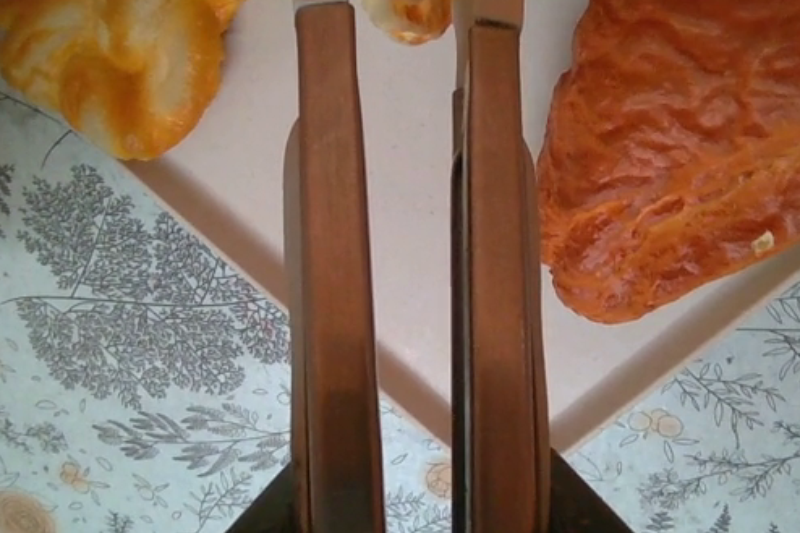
### Fingertips to the tray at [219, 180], what's the distance? Use millimeters. Answer in JSON.
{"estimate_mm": 164}

